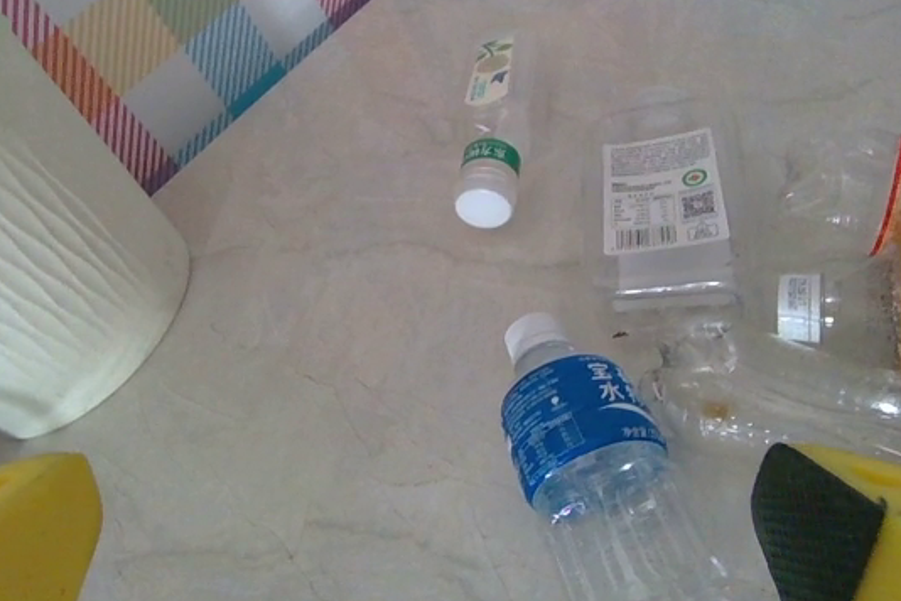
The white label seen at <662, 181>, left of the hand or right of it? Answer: right
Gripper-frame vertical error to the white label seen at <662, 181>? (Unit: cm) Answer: 6.1 down
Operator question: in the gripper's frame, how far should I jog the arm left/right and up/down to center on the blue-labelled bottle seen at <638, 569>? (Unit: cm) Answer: 9.5 right, 18.5 down
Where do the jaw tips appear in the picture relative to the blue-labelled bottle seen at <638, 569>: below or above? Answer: above
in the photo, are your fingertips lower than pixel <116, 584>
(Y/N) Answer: N
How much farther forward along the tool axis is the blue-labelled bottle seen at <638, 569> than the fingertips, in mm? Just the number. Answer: 125
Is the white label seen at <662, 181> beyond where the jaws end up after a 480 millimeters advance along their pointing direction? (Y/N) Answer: N
